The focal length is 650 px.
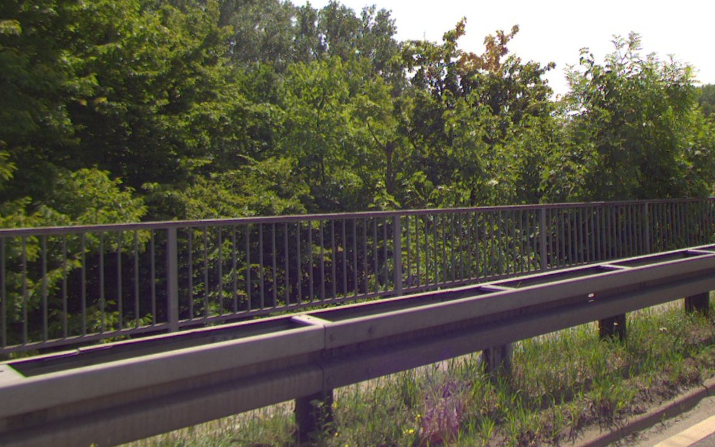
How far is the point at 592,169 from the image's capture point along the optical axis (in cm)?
991

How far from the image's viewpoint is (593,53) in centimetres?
996

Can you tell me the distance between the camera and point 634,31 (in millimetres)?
10655

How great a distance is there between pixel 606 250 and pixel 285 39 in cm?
6848

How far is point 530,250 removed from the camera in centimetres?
950

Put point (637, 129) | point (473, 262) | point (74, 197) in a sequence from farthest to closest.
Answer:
point (637, 129), point (473, 262), point (74, 197)

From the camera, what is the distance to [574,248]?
10670 millimetres

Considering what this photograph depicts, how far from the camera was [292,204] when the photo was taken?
452 inches

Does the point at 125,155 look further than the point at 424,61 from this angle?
No

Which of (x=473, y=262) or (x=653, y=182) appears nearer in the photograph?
(x=473, y=262)

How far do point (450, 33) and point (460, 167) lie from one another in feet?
19.7

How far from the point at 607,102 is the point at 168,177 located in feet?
24.7

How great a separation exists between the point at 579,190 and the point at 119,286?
7.33 meters

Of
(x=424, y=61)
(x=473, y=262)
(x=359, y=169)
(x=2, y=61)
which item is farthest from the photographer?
(x=359, y=169)

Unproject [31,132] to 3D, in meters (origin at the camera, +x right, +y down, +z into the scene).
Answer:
(-4.17, -1.14, 8.70)

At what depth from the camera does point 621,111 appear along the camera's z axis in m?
9.81

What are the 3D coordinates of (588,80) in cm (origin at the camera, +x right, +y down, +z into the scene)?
(381, -225, 1026)

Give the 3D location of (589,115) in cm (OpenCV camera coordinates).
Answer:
(405, -180, 1091)

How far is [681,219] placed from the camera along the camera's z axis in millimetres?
10784

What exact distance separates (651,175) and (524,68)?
14.2ft

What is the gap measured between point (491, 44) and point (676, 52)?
4226 mm

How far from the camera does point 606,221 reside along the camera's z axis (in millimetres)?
9540

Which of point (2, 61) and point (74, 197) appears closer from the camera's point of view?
point (2, 61)
